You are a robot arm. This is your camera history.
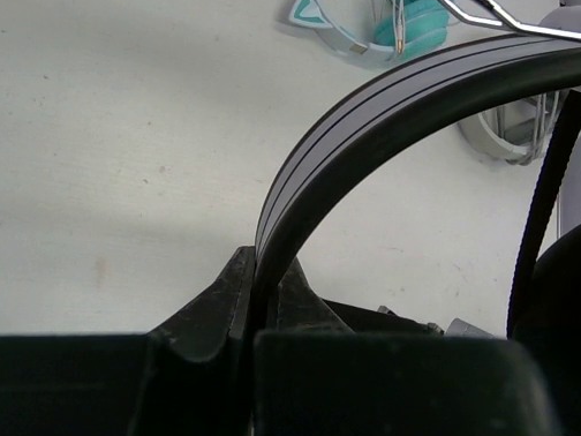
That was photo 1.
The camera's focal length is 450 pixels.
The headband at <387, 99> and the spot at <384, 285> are 485 millimetres apart.
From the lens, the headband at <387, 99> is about 99 millimetres away.
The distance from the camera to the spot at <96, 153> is 406 millimetres.
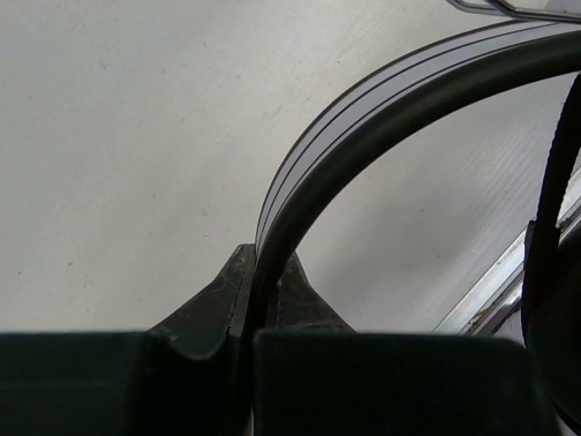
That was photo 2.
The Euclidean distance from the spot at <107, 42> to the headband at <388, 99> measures 349 millimetres.
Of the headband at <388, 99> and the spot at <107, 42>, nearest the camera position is the headband at <388, 99>.
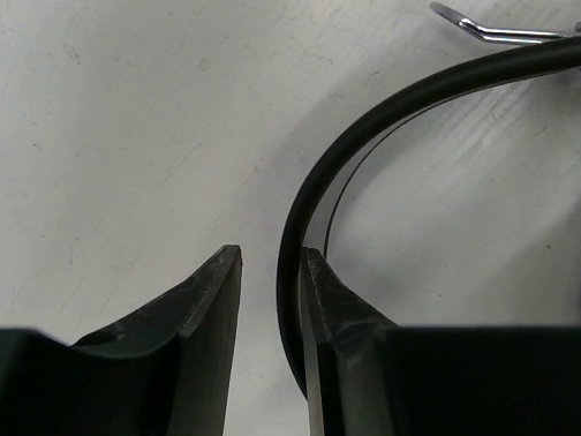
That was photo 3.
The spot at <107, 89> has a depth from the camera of 178 millimetres.
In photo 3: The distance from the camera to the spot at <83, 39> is 171 millimetres.
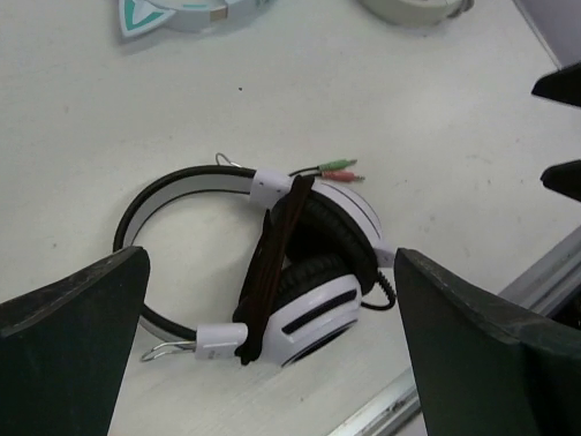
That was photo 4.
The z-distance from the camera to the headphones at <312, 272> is 314 millimetres.
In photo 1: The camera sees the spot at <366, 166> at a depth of 92 millimetres.
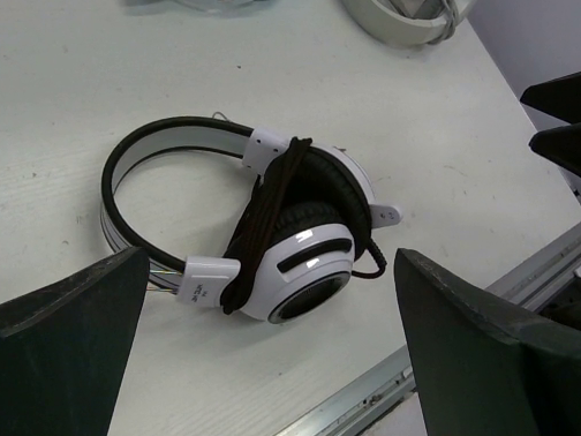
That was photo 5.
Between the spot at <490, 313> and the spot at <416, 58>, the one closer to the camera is the spot at <490, 313>.
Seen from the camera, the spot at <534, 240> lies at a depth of 580 millimetres.
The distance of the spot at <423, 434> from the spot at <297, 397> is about 126 millimetres.
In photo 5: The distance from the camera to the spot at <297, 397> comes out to 359 millimetres.
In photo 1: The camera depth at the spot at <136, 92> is 425 millimetres.
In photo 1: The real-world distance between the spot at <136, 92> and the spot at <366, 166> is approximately 385 millimetres.
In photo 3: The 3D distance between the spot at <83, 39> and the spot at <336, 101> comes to 101 millimetres.
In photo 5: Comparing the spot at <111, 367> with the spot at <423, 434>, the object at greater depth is the spot at <423, 434>.
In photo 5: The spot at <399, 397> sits 403 millimetres from the camera.
